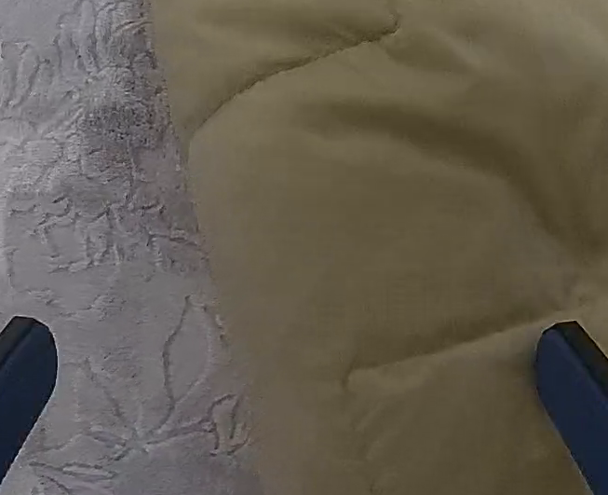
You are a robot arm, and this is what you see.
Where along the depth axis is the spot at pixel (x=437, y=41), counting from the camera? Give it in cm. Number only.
12.7
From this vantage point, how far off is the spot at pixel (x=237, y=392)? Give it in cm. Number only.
20.2
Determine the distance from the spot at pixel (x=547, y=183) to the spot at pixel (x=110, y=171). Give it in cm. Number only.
14.5
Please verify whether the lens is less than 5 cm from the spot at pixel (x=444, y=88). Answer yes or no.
no
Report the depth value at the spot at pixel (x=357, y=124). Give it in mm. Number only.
130
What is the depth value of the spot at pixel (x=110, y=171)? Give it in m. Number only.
0.197
